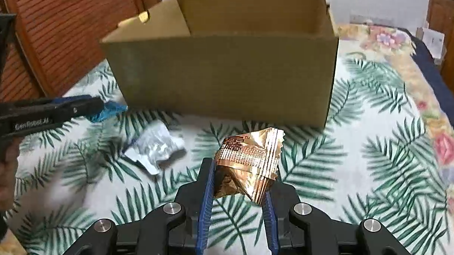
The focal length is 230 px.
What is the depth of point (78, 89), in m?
0.433
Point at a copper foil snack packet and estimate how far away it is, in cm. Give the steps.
Position in the image: (246, 160)
Opposite edges: (215, 158), (277, 167)
Size in pixels = sqrt((277 - 215)**2 + (167 - 158)**2) = 63 px
Physical size ~ 2.8 cm
Depth = focal length * physical size / size in pixels = 230 * 2.8 / 63 = 10.2 cm
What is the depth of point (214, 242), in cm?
18.4
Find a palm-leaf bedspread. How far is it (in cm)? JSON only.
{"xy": [386, 158], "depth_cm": 22.2}
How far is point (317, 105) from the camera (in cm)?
25.3
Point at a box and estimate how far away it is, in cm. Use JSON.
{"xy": [240, 53], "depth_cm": 23.3}
